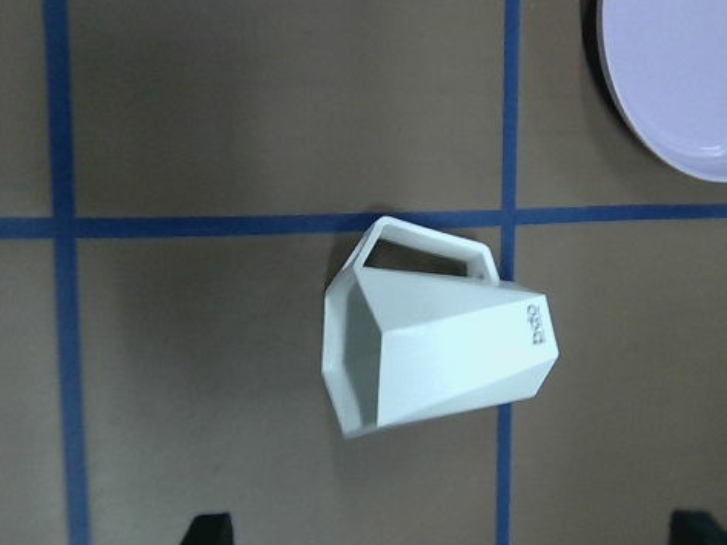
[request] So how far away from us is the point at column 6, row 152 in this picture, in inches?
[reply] 12.8 inches
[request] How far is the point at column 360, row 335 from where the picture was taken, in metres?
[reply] 0.339 metres
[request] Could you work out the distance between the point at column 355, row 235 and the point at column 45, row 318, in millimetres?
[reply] 157 millimetres
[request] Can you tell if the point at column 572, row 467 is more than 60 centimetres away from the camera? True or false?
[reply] false
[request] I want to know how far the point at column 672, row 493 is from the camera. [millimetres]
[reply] 486 millimetres
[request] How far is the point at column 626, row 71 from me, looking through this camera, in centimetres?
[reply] 41.7 centimetres
